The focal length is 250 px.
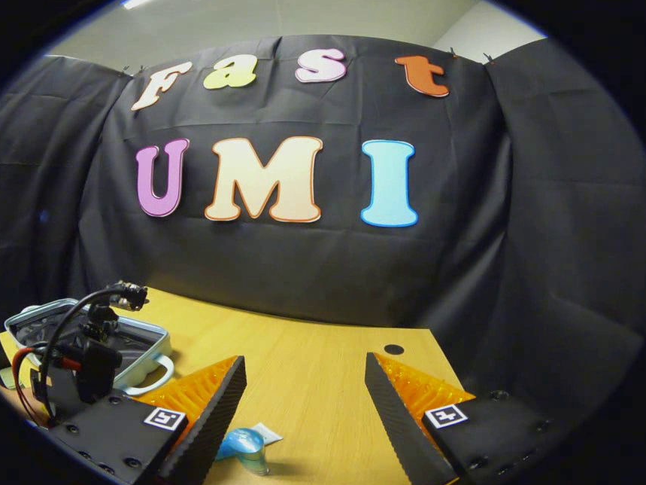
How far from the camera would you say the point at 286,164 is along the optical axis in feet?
2.309

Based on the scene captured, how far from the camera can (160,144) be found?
69.4 centimetres

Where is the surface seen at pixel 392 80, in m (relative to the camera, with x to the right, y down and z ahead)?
(0.270, -0.676, 0.669)

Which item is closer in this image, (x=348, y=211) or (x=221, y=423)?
(x=221, y=423)

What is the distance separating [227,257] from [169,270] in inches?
10.12

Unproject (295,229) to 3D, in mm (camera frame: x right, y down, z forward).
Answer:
(-84, -45, 720)

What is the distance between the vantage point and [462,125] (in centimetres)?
65.1

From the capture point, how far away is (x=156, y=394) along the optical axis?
7.1cm

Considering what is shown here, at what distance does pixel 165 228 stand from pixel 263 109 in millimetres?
587

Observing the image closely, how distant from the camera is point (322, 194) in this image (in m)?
0.714

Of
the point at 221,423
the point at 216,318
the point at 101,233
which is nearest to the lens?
the point at 221,423

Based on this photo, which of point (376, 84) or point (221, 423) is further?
point (376, 84)

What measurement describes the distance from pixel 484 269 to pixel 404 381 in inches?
30.92

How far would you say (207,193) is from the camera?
2.323ft

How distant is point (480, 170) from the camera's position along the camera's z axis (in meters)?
0.654

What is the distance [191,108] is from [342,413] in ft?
3.768

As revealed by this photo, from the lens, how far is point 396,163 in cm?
69.0

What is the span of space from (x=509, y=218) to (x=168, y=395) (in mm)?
940

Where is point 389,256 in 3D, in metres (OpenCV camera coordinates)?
(0.203, 0.046, 0.705)

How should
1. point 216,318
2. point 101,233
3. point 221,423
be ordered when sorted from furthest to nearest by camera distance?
point 101,233 → point 216,318 → point 221,423

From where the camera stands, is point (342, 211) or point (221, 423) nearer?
point (221, 423)

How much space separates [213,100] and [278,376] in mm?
1025

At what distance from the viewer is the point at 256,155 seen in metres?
0.703
